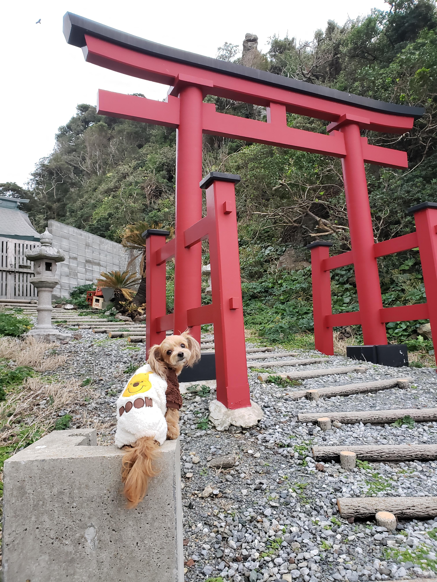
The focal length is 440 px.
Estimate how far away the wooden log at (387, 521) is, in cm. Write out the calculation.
Opposite edges: (376, 520), (396, 520)
Actual size ≈ 10.0 cm
Size in the image = 396 - 376 = 20 px
Depth = focal length * actual size / size in the image = 440 * 10.0 / 20 = 220.0 cm
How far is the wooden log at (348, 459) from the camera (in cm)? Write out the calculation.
Opposite edges: (347, 450), (347, 470)
Actual size ≈ 12.1 cm
Size in the image = 470 - 450 = 20 px
Depth = focal length * actual size / size in the image = 440 * 12.1 / 20 = 266.2 cm
